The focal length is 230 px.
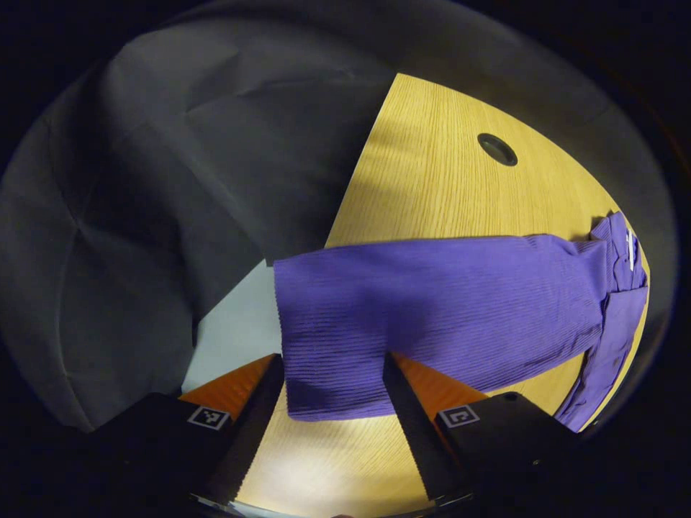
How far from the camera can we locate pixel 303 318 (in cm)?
14.7

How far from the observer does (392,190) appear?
0.183m

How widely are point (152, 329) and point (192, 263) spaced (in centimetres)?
24.3

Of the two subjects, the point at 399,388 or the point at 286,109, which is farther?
the point at 286,109

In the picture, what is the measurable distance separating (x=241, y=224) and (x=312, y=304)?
0.568m

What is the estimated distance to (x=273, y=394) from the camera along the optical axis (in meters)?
0.104

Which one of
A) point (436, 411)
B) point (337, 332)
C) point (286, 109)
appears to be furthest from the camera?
point (286, 109)

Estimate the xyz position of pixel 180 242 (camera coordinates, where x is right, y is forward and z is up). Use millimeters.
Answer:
(-422, 481, 53)

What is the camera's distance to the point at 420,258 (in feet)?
0.542

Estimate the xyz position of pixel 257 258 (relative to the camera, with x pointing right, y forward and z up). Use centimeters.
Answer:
(-33.3, 82.6, 0.3)

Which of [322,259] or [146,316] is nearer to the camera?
[322,259]

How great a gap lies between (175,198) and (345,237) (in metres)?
0.472

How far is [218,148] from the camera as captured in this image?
1.194 feet

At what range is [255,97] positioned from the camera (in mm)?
281

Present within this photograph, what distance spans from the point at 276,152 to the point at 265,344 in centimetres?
66.4

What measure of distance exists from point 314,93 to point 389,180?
0.900 feet

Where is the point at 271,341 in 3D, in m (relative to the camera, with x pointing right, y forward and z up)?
(-0.252, 0.712, -0.320)

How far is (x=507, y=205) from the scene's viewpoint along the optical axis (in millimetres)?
194

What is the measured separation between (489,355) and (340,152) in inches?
17.43

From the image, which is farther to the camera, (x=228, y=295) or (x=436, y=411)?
(x=228, y=295)

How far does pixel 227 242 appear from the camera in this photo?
2.100 ft

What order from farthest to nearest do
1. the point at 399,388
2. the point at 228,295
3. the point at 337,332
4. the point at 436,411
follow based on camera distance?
the point at 228,295
the point at 337,332
the point at 399,388
the point at 436,411

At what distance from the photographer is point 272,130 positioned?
1.178ft
